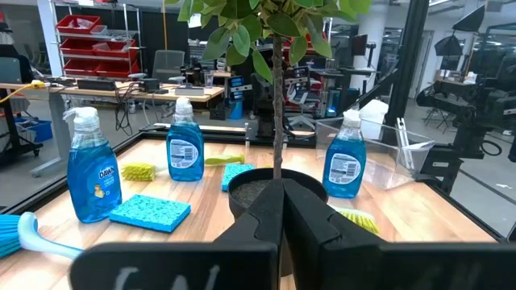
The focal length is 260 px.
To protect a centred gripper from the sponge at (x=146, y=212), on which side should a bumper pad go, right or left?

Left.

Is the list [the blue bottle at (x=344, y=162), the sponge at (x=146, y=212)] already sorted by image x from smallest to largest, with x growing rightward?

No.

